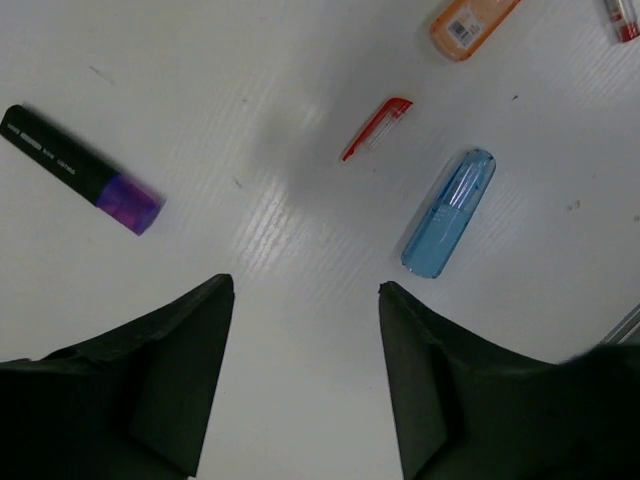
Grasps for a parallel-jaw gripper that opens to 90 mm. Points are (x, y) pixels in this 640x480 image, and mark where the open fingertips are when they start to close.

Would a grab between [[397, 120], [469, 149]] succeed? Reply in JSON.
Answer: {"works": false, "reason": "misses"}

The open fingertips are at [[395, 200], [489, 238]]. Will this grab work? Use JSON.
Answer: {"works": true}

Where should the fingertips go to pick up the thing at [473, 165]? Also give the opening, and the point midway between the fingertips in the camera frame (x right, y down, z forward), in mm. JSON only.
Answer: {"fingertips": [[414, 198], [479, 227]], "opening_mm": 47, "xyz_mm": [80, -19, 247]}

